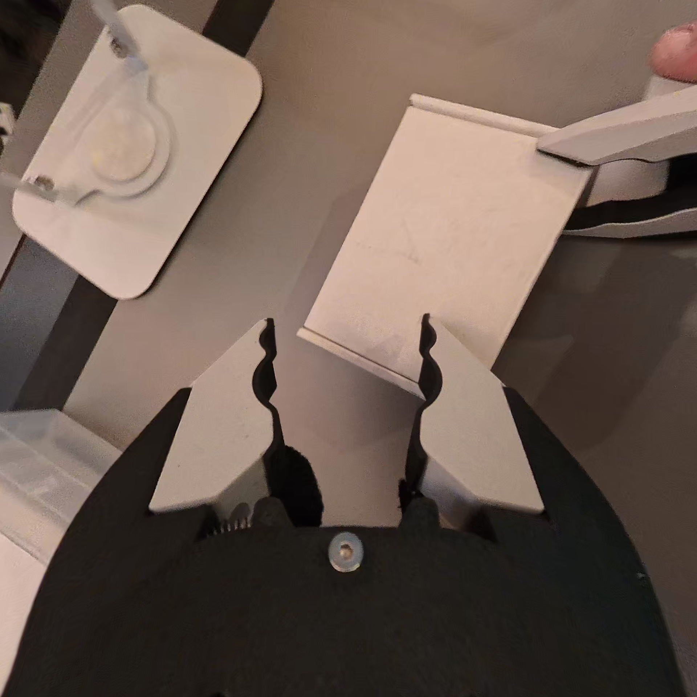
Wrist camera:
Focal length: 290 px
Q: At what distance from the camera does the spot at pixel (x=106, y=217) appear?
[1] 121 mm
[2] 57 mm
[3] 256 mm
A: [3] 256 mm
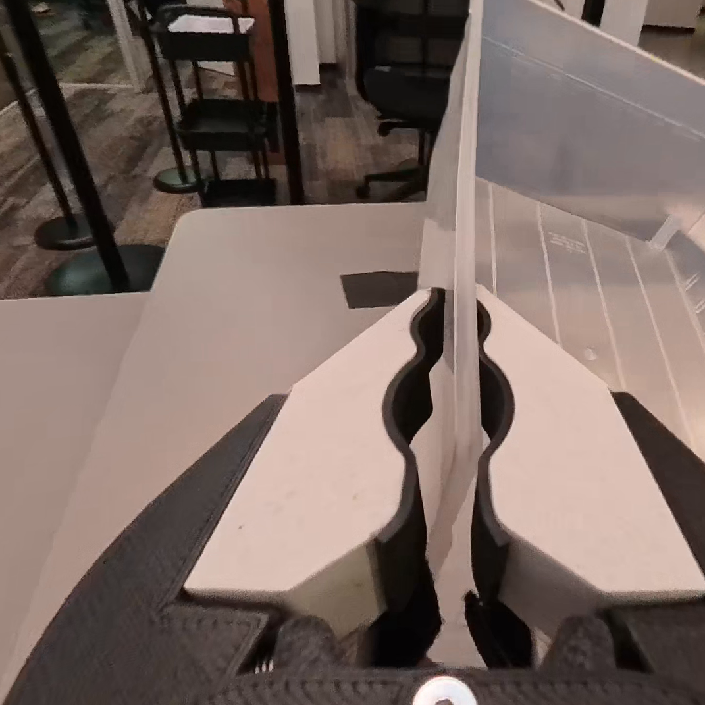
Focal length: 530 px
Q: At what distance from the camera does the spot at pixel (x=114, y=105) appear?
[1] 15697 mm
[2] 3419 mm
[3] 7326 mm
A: [2] 3419 mm
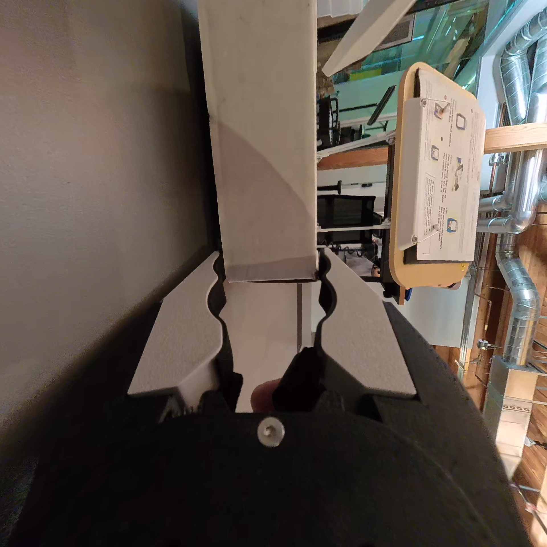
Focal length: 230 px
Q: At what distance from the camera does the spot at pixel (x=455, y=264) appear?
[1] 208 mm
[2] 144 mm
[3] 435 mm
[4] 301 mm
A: [3] 435 mm
